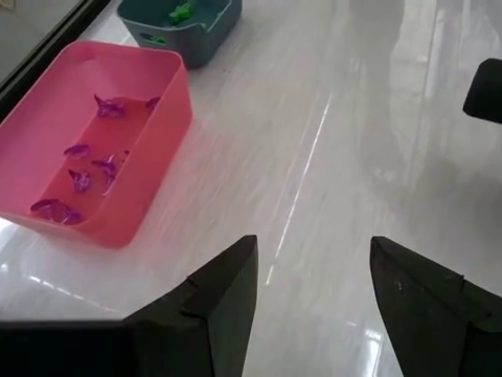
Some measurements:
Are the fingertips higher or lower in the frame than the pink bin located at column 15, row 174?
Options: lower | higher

lower

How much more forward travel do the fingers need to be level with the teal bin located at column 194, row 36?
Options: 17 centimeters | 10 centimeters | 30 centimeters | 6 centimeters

30 centimeters

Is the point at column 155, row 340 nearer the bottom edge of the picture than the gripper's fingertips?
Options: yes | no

yes

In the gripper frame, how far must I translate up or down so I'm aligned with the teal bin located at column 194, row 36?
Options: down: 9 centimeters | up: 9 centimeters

up: 9 centimeters

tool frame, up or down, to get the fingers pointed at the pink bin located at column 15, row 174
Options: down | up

down

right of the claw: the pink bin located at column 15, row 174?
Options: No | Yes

No

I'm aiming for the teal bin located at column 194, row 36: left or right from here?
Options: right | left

left

